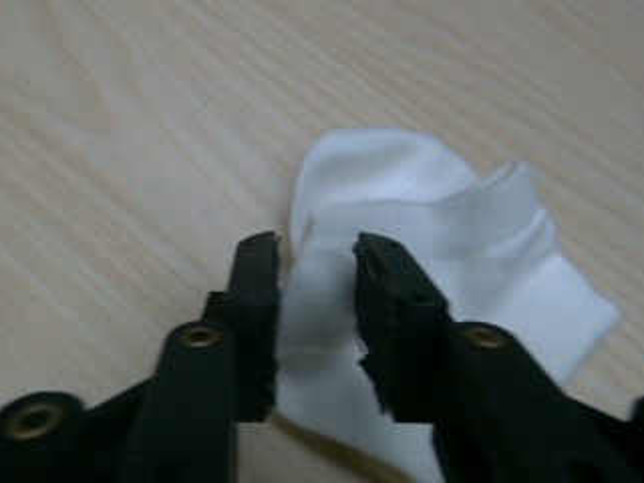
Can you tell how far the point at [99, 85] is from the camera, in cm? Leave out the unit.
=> 13.8
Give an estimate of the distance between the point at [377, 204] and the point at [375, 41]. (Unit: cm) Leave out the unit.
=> 9.8
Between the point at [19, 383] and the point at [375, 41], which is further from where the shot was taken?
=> point at [375, 41]
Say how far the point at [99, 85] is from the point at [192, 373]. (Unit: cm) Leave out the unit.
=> 12.0
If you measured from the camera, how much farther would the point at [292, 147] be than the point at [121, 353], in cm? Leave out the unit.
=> 3.5
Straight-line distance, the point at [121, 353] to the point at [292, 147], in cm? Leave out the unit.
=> 8.3
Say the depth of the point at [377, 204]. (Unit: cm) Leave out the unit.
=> 10.5
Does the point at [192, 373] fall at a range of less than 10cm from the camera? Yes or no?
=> Yes.
